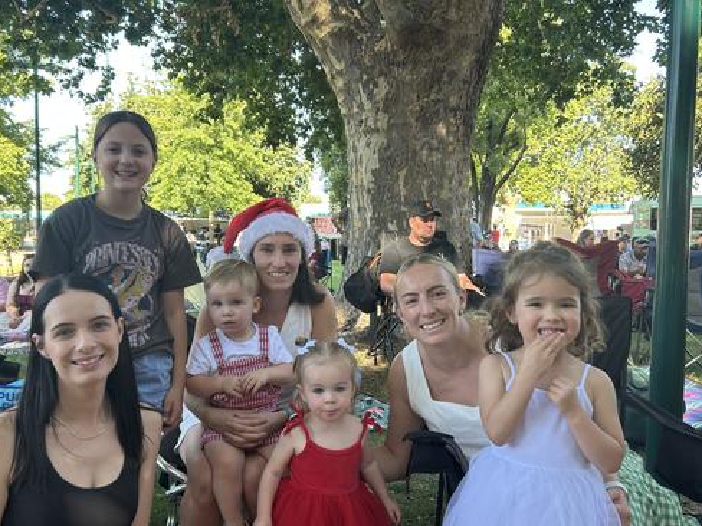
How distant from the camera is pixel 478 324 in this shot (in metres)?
2.66

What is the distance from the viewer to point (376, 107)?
7.04 meters

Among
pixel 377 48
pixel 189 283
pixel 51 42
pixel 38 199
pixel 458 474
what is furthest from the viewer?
pixel 38 199

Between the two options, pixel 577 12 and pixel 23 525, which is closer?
pixel 23 525

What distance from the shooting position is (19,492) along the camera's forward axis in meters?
1.68

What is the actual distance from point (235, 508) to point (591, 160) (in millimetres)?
38765

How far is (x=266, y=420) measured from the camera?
2544 millimetres

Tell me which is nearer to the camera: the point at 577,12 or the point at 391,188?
the point at 391,188

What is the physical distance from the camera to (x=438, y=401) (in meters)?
2.51

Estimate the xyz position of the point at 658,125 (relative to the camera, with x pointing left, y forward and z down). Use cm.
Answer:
(-1033, 2204, -463)

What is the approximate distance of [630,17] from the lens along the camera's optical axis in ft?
38.0

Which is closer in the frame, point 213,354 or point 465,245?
point 213,354

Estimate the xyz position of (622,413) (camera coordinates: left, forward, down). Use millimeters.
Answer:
(-1329, 3204, 738)

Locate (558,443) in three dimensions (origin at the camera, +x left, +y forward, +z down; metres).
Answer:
(-0.65, 2.03, 0.56)

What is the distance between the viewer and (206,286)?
272 cm

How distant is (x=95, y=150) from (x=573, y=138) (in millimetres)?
36562

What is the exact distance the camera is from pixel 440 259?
254 cm

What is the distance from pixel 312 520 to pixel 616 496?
1.01 m

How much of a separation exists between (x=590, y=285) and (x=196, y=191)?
29785 mm

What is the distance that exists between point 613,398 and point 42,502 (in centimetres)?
173

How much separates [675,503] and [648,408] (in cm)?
39

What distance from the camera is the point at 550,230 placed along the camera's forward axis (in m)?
56.4

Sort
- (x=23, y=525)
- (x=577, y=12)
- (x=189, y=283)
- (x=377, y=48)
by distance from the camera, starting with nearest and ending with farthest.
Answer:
(x=23, y=525)
(x=189, y=283)
(x=377, y=48)
(x=577, y=12)
